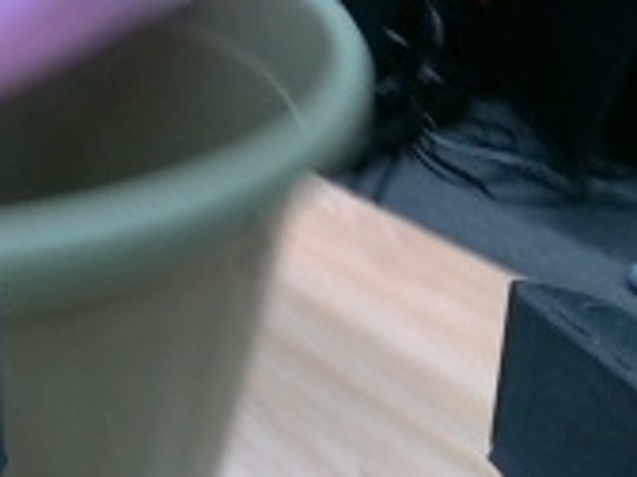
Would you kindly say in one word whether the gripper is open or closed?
Open
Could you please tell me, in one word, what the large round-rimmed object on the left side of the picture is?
Container
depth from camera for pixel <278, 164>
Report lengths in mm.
157 mm or so.
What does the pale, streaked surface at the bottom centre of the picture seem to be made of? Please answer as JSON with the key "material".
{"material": "wood"}
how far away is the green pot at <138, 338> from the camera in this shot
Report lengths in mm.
It's roughly 165 mm from the lens.
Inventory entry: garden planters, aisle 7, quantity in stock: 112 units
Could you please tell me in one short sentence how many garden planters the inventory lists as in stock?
The inventory lists 112 units in stock.
